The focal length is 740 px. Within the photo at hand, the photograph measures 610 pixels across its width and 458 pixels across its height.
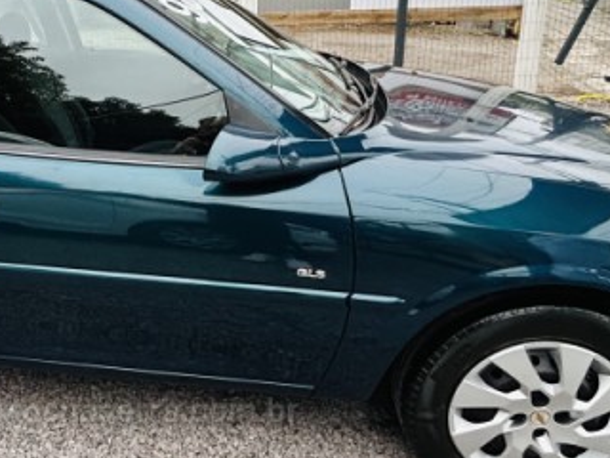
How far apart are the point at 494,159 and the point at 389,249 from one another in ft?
1.36

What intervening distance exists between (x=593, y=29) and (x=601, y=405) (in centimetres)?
1084

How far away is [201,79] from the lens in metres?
2.09

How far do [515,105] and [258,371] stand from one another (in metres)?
1.36

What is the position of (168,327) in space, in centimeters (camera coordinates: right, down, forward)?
(-41, 29, 219)

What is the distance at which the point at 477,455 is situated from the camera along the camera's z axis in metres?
2.37

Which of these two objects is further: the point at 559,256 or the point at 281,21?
the point at 281,21

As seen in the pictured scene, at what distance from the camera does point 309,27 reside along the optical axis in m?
7.38

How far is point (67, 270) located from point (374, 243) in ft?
2.84

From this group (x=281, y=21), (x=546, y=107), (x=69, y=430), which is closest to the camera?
(x=69, y=430)

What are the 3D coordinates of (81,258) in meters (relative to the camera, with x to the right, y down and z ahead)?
(-0.65, 0.09, 2.08)

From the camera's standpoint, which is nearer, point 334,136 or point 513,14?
point 334,136

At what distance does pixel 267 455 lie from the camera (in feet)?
8.19

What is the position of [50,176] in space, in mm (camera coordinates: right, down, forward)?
(-721, -146, 2006)

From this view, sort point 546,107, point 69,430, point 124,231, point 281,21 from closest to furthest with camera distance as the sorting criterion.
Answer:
point 124,231, point 69,430, point 546,107, point 281,21

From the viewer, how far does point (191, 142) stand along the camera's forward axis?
210cm

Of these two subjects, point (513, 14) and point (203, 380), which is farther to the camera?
point (513, 14)

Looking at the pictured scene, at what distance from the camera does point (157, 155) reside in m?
2.08

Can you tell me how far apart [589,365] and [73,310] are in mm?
1433

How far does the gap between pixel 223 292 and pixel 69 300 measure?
1.52ft

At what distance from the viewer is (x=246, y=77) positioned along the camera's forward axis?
6.99 feet

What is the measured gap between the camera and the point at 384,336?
2220 millimetres

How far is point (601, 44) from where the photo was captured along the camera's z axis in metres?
11.1
